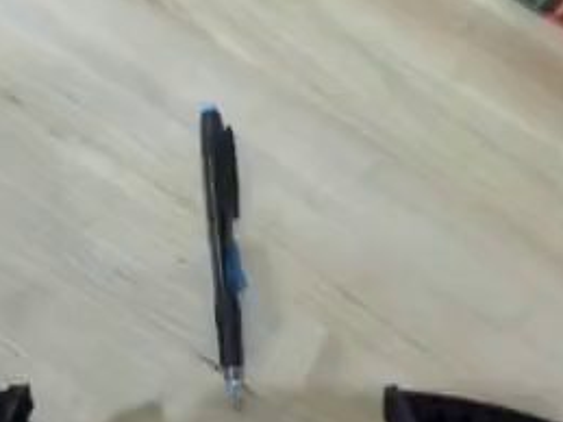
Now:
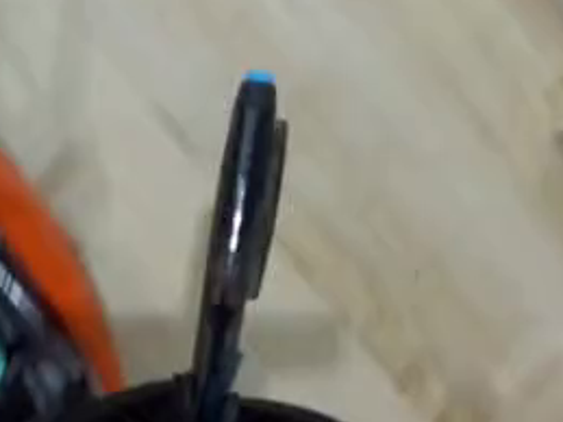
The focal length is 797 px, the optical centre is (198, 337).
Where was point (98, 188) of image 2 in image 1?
out of view
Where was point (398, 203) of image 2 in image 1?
[494, 379]
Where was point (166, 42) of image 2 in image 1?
[191, 290]
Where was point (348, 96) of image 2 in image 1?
[401, 282]
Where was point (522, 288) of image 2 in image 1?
out of view
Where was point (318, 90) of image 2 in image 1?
[365, 286]
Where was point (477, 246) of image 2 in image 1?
out of view
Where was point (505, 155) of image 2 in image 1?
out of view
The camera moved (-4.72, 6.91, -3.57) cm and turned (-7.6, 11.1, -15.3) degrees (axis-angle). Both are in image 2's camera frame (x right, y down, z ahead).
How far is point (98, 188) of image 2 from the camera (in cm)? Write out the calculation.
In image 1: out of view, so can't triangulate
Estimated depth ≈ 40.7 cm
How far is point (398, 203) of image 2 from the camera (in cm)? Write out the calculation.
In image 1: (494, 379)
Lens distortion: small
With the camera's turn undone = (494, 379) rotated by (7.6, -11.1, 15.3) degrees = (322, 327)
Disparity in y = 327 − 203 = 124 px
Pixels from centre = 327 − 337 = -10 px
Depth = (focal length × move down − pixels from centre × move ahead) / disparity = (797 × 6.91 − (-10) × (-3.57)) / 124 = (5507.27 − 35.7) / 124 = 5471.57 / 124 = 44.1 cm
